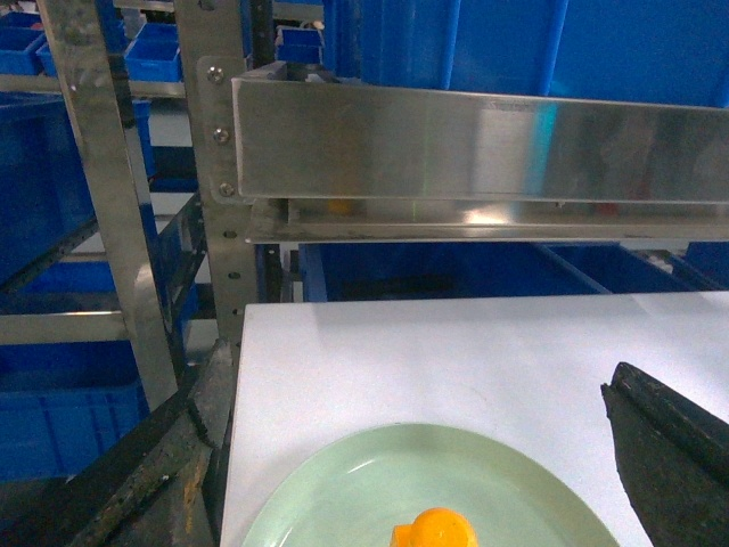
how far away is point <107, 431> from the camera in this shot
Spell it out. Twenty-eight inches.
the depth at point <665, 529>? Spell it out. Three inches.
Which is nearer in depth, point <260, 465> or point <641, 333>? Point <260, 465>.
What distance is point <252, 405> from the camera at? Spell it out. Twelve inches.
